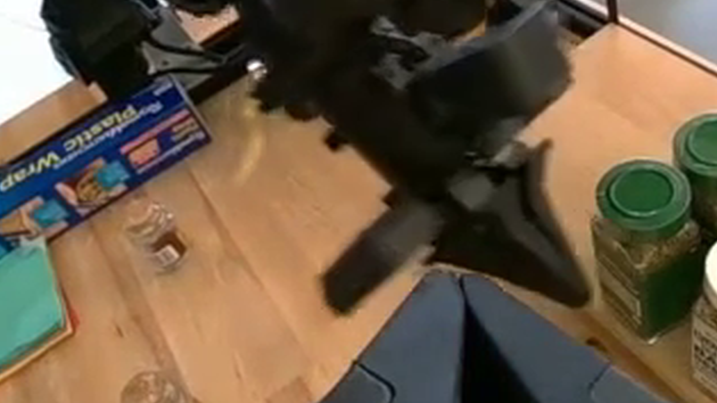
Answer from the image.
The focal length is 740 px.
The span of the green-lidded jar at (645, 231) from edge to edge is 5.4 centimeters.
